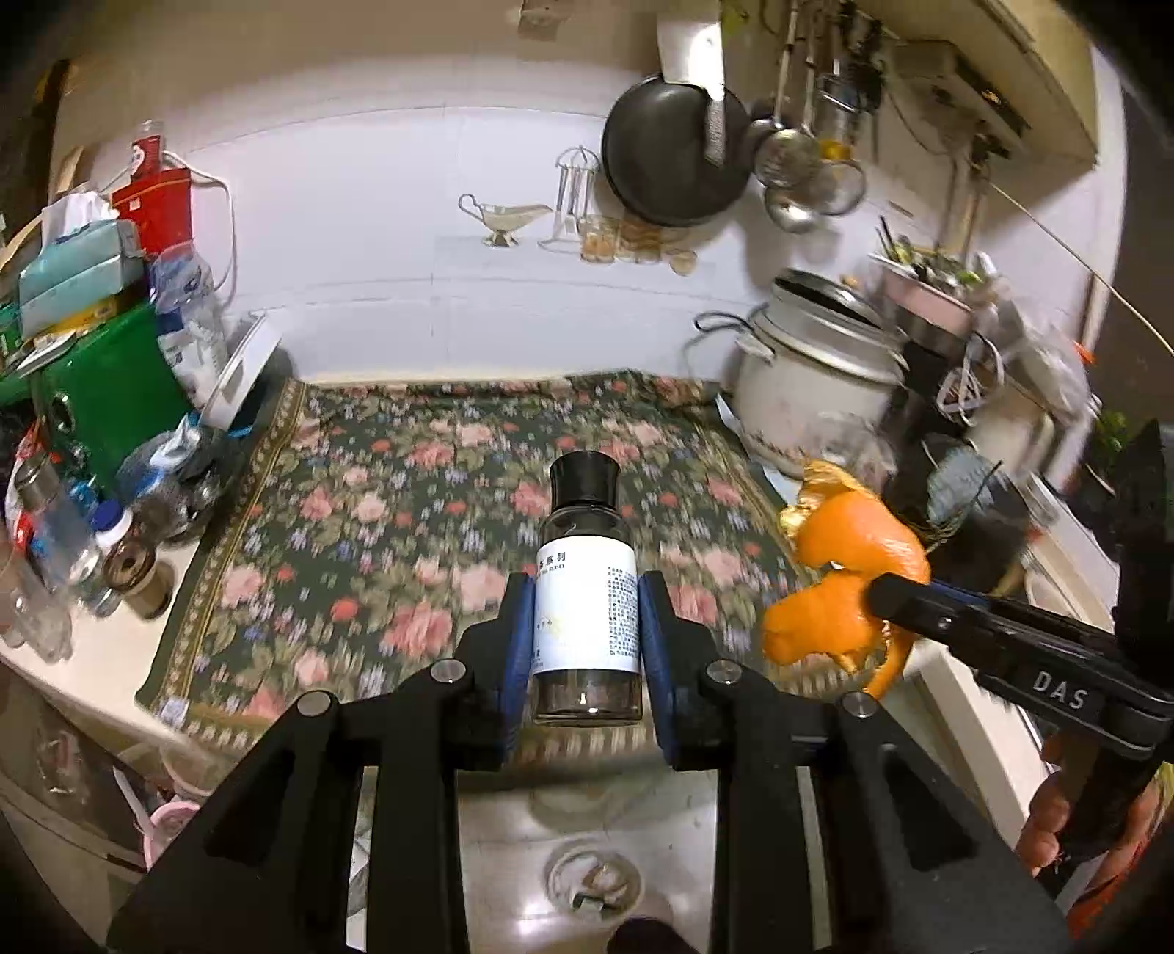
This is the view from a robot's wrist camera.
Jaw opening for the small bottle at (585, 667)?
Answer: about 2.5 centimeters
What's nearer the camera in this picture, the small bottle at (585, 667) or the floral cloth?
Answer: the small bottle
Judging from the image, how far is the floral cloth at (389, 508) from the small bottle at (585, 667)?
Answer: about 44.2 centimeters
